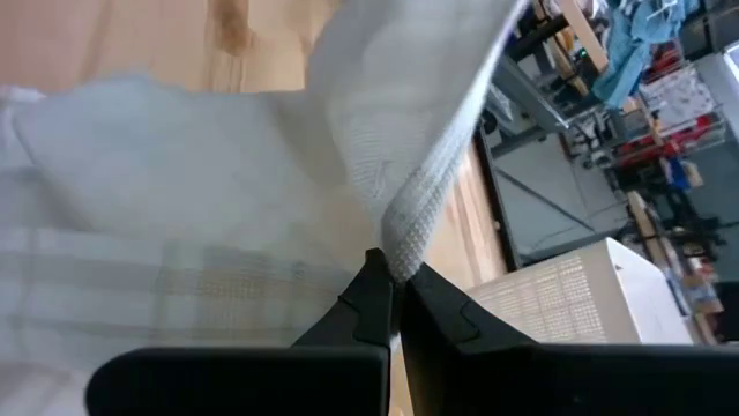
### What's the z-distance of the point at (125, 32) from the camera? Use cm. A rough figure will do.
32

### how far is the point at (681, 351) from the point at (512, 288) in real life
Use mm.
390

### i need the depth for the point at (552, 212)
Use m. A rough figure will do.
3.45

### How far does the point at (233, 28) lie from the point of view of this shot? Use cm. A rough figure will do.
41

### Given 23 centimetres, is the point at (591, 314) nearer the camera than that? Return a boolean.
false

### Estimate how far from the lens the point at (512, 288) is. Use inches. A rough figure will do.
16

